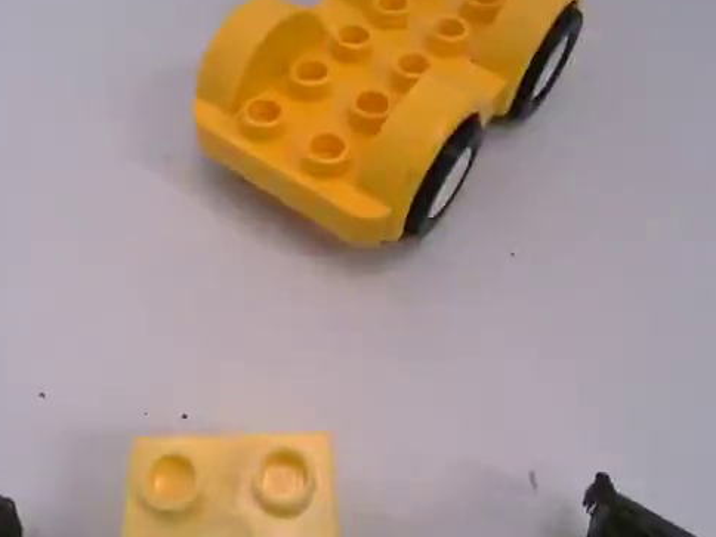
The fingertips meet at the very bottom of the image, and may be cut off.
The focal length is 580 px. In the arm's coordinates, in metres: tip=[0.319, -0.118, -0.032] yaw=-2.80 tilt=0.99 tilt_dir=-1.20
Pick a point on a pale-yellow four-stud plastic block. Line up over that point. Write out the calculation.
Pale-yellow four-stud plastic block: at (228, 536)
Going straight down, the gripper lands at: (307, 527)
Gap right in the picture ≈ -0.010 m
Gap up in the picture ≈ -0.004 m
Picture right, in the arm's axes = (cos(yaw), sin(yaw)) = (cos(-2.80), sin(-2.80)) = (-0.942, -0.335)
Picture up, in the arm's axes = (-sin(yaw), cos(yaw)) = (0.335, -0.942)
Move = gap right · picture right + gap up · picture up = -0.010 · (-0.942, -0.335) + (-0.004) · (0.335, -0.942) = (0.008, 0.007) m
Goal = tip + move = (0.319, -0.118) + (0.008, 0.007) = (0.327, -0.111) m
Distance to move = √(0.008² + 0.007²) = 0.011 m
Already lined up (within 0.02 m)? 0.011 < 0.02, so yes
